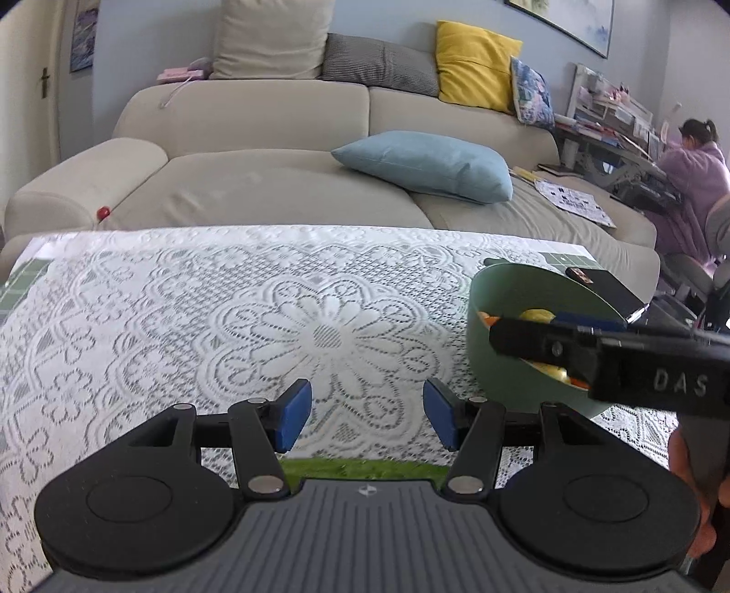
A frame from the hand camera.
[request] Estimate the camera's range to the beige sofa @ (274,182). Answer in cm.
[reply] Roughly 70.7 centimetres.
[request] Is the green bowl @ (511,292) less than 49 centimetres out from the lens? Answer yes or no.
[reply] Yes
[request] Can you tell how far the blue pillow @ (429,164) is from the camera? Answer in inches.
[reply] Estimated at 29.7 inches.
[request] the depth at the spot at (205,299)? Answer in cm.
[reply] That's 36.4 centimetres.
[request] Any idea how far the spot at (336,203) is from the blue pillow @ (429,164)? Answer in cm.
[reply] That's roughly 26.4 centimetres.
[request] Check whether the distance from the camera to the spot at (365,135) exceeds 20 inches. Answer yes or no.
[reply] Yes
